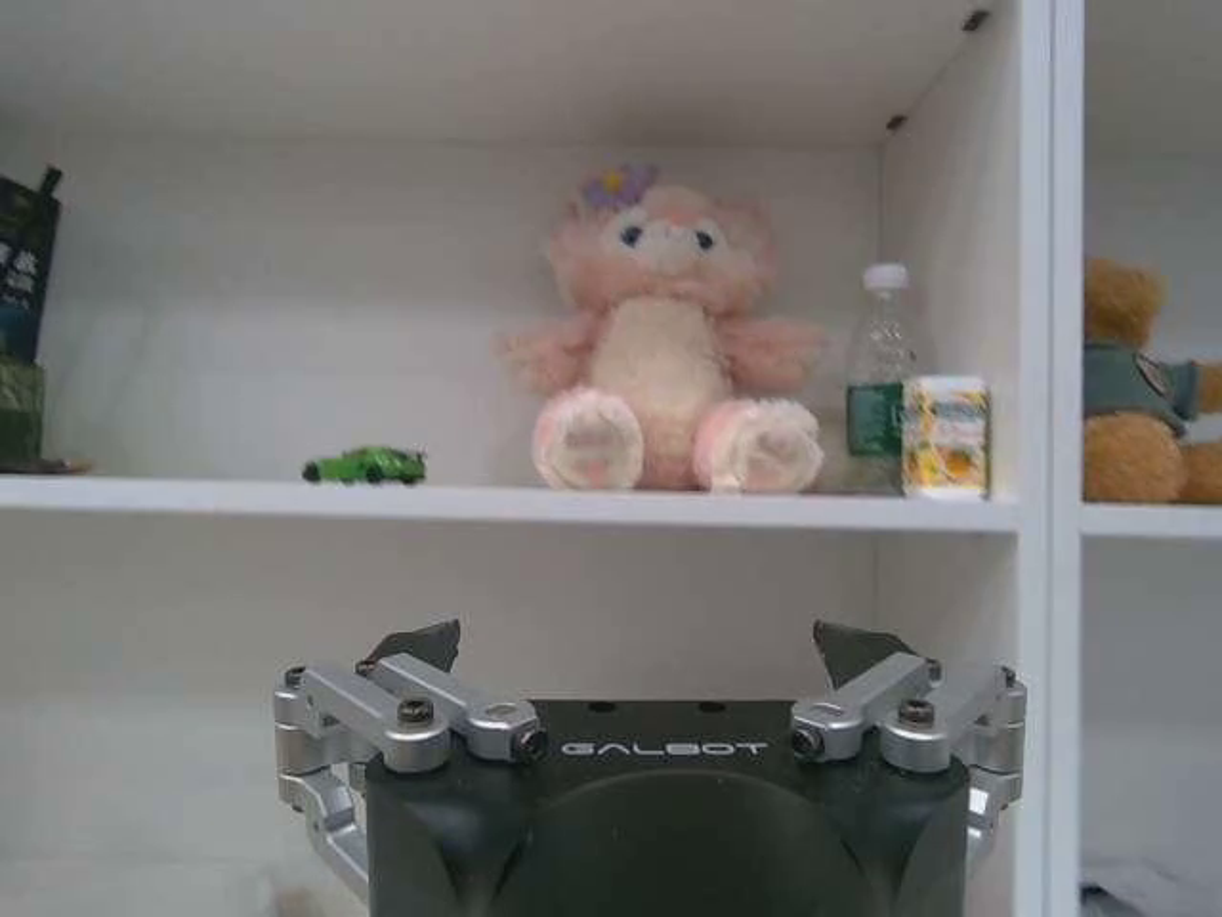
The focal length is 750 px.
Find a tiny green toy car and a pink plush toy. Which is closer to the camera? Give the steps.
Tiny green toy car: at (371, 463), depth ≈ 45.8 cm
Pink plush toy: at (663, 268), depth ≈ 56.2 cm
Depths: 45.8 < 56.2
Answer: tiny green toy car
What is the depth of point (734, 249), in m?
0.59
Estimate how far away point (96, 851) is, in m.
0.67
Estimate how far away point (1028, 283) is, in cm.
44.8
